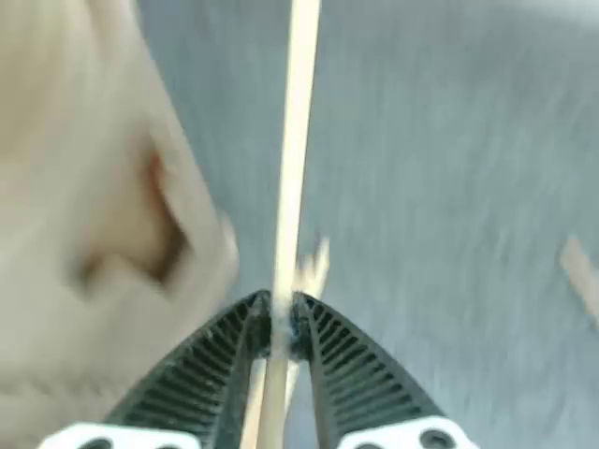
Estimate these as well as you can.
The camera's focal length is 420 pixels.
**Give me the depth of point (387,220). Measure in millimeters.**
256mm

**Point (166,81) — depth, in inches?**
11.2in

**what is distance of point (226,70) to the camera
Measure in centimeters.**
28.9cm

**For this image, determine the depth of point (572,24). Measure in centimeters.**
30.9cm

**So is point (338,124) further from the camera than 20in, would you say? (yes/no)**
no

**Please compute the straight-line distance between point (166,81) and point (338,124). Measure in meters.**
0.120m

